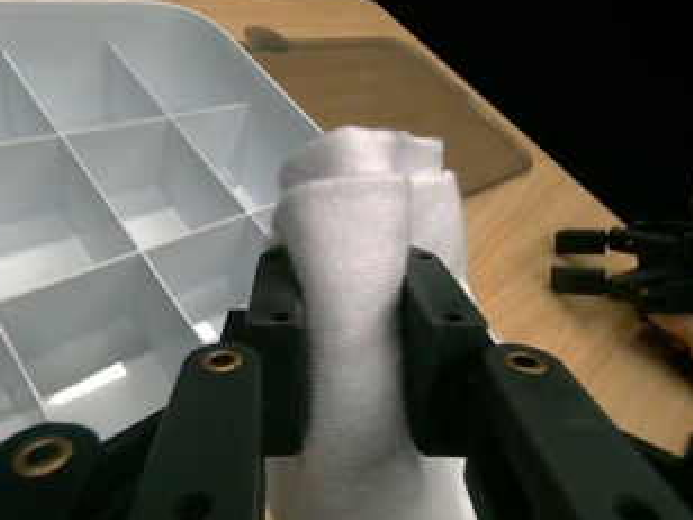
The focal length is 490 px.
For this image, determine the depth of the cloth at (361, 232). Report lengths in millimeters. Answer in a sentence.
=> From the viewpoint of this photo, the cloth at (361, 232) is 91 mm away.
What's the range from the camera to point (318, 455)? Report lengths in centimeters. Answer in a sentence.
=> Point (318, 455) sits 8.6 cm from the camera.
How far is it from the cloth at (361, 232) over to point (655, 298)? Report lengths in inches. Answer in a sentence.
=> The real-world distance between the cloth at (361, 232) and point (655, 298) is approximately 19.1 in.
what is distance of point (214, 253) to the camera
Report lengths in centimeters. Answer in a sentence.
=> Along the camera's viewing axis, point (214, 253) is 30.2 cm out.
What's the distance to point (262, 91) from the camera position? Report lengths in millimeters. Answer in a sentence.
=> The z-distance from the camera to point (262, 91) is 373 mm.
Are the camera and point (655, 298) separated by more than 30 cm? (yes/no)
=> yes
